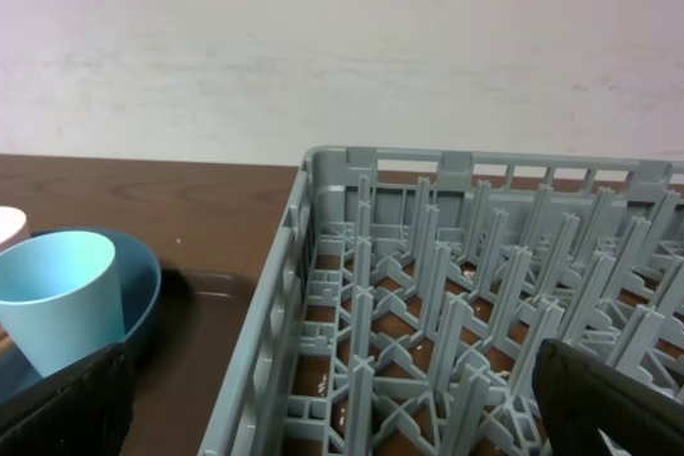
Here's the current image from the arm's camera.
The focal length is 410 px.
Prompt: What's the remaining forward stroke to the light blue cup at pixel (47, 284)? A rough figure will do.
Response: About 17 cm, forward only.

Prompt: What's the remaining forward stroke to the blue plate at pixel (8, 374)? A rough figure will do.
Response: About 14 cm, forward only.

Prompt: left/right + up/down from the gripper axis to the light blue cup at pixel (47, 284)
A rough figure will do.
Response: You'd move 19 cm to the left and 8 cm down.

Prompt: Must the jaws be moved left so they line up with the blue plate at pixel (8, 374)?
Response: yes

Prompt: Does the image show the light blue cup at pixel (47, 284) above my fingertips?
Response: Yes.

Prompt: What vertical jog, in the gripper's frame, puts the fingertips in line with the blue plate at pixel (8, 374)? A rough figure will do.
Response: For the arm to point straight at the blue plate at pixel (8, 374), its up/down shift in the end effector's frame is 14 cm down.

